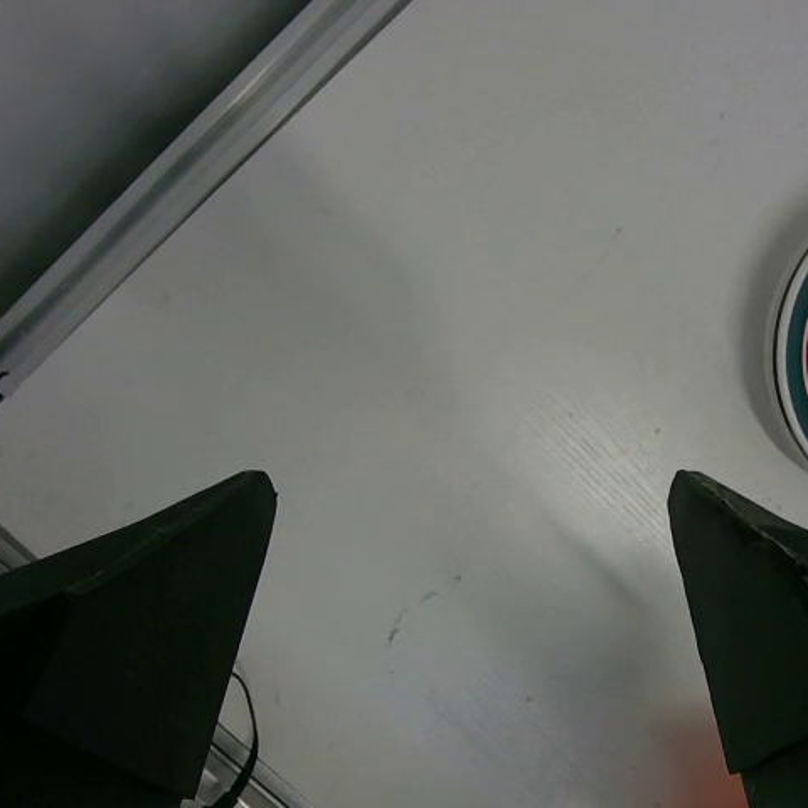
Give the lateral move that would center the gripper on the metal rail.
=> Maybe 180 mm to the left.
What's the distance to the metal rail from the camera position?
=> Somewhere near 375 mm.
